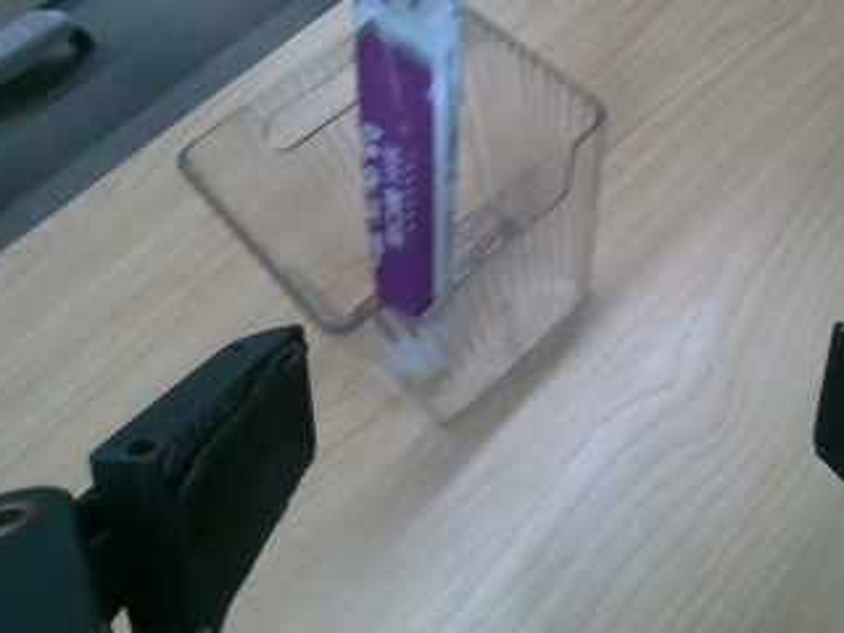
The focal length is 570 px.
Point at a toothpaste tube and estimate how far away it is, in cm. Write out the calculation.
Position in the image: (410, 30)
Edges: (362, 158), (454, 158)
Span in pixels = 454 − 362 = 92 px
Actual span ≈ 3.3 cm
Distance from the camera = focal length × actual span / span in pixels = 570 × 3.3 / 92 = 20.4 cm
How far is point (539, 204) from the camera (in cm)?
25.4
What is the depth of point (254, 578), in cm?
23.1
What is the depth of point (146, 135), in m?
1.329
